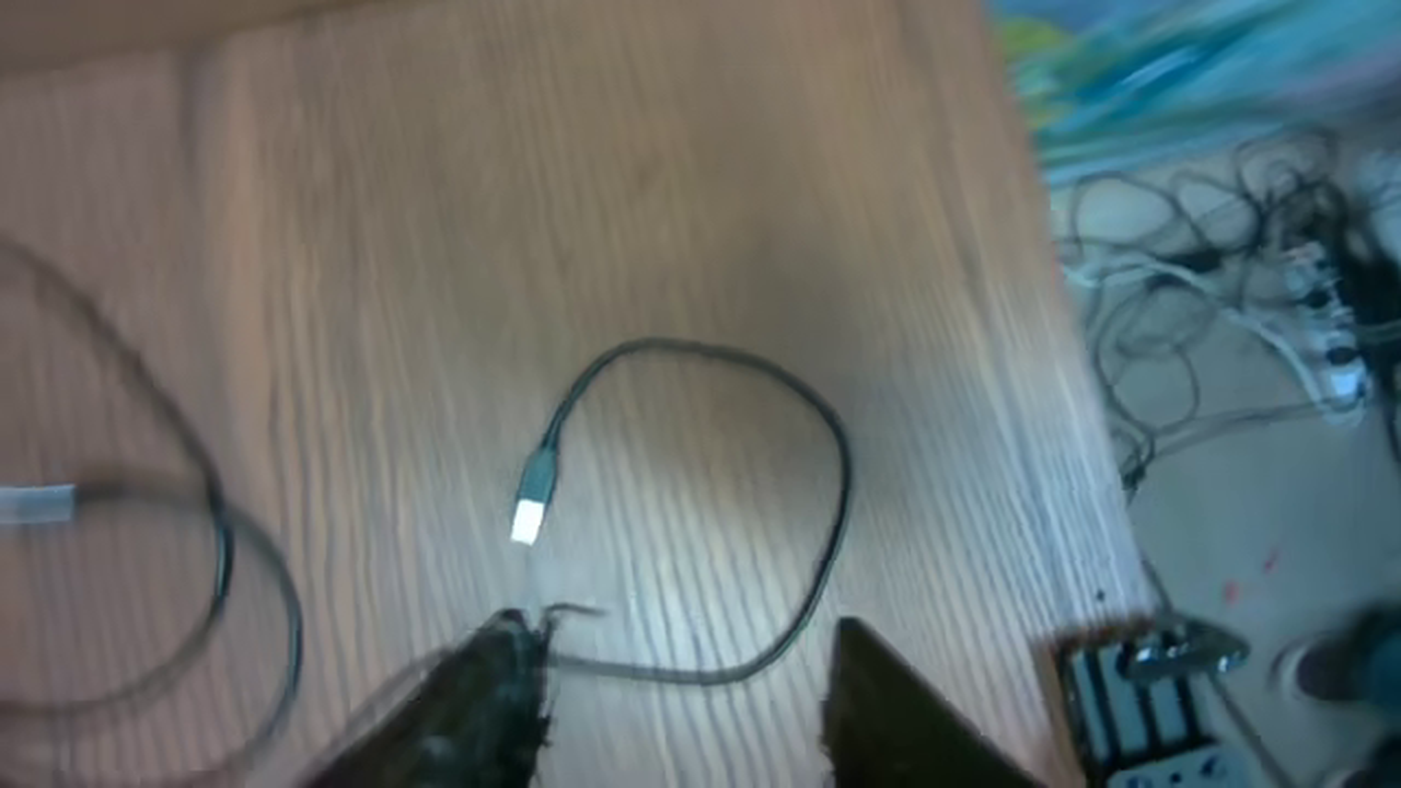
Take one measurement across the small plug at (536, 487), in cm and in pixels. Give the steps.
True span ≈ 4.8 cm
Opposite edges: (523, 541), (546, 447)
Span in pixels = sqrt((546 - 523)^2 + (541 - 447)^2) = 97 px
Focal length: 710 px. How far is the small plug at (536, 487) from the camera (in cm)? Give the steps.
Distance from the camera = focal length * true span / span in pixels = 710 * 4.8 / 97 = 35.1 cm
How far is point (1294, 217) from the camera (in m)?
1.189
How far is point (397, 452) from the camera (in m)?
0.353
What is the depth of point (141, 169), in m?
0.357
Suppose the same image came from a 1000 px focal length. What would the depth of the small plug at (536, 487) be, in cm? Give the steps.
Distance from the camera = focal length * true span / span in pixels = 1000 * 4.8 / 97 = 49.5 cm
